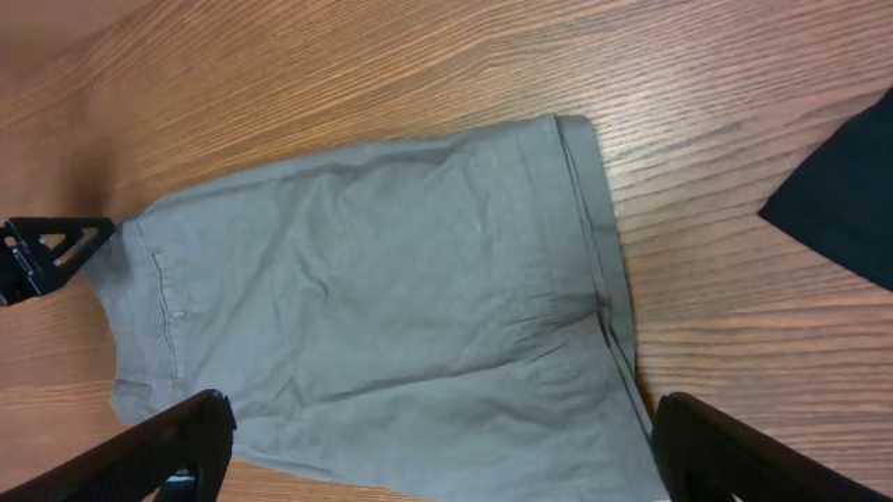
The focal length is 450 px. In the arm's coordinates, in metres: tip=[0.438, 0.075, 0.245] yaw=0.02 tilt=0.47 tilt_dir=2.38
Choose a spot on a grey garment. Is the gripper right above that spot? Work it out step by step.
Grey garment: pixel (373, 285)
Spot straight below the gripper: (560, 264)
Error right in the image: about -0.150 m
Error up in the image: about -0.025 m
Image right, in the arm's axes = (cos(yaw), sin(yaw)) = (cos(0.02), sin(0.02)) = (1.000, 0.020)
Image up, in the arm's axes = (-sin(yaw), cos(yaw)) = (-0.020, 1.000)
Move = error right * image right + error up * image up = -0.150 * (1.000, 0.020) + (-0.025) * (-0.020, 1.000) = (-0.149, -0.028) m
Target = tip + move = (0.438, 0.075) + (-0.149, -0.028) = (0.289, 0.047) m
Length of the move = sqrt((-0.149)^2 + (-0.028)^2) = 0.152 m
Lined up (within 0.02 m)? 0.152 >= 0.02, so no
